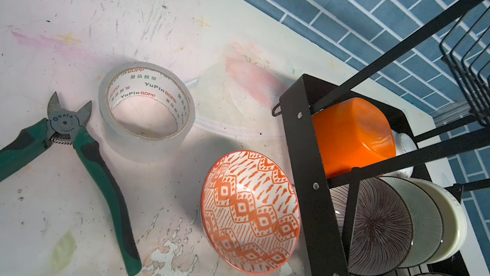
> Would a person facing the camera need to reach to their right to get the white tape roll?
yes
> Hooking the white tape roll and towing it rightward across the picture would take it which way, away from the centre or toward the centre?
toward the centre
